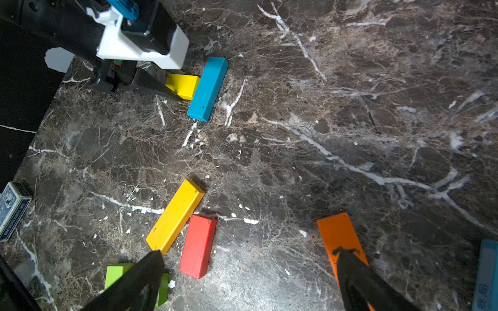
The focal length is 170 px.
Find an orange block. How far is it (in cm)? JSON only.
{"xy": [336, 228], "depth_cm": 16.2}
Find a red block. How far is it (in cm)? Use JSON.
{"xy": [194, 260], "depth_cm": 19.8}
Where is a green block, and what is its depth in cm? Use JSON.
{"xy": [116, 270], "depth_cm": 22.9}
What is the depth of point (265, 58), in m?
0.247
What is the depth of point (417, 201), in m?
0.159
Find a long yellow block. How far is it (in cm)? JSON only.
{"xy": [170, 224], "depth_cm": 21.9}
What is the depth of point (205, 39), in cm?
29.4
